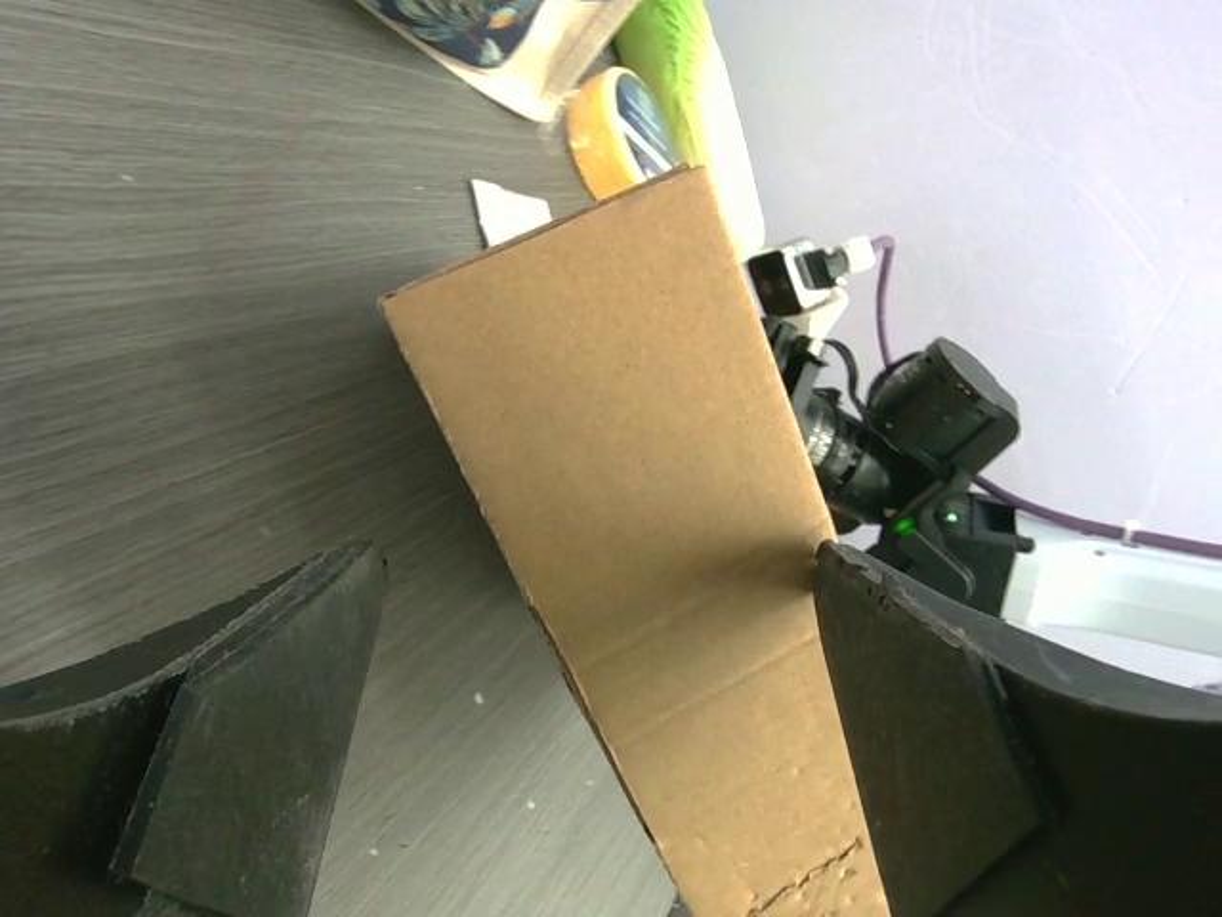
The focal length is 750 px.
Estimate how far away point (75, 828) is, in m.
0.06
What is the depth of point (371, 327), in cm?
34.3
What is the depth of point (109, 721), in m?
0.07
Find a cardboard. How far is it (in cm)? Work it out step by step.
Location: (592, 362)
Edges: (552, 638), (828, 521)
Apparent span = √((828 - 552)² + (638 - 521)²) = 300 px
Real span ≈ 6.1 cm
Distance from the camera = focal length × real span / apparent span = 750 × 6.1 / 300 = 15.2 cm
